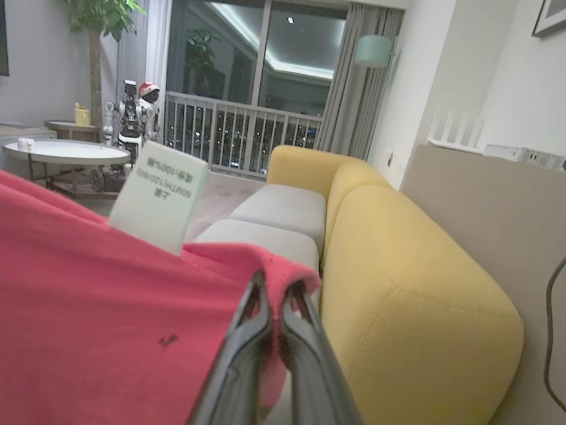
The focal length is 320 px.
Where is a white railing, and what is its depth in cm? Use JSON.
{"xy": [239, 130], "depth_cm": 389.7}
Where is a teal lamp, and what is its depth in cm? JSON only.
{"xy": [373, 51], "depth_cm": 305.1}
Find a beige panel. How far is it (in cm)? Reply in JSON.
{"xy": [503, 205], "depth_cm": 70.4}
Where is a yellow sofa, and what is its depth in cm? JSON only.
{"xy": [413, 315], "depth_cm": 54.3}
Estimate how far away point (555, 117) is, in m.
1.102
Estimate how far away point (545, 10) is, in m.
1.259
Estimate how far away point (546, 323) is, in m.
0.511
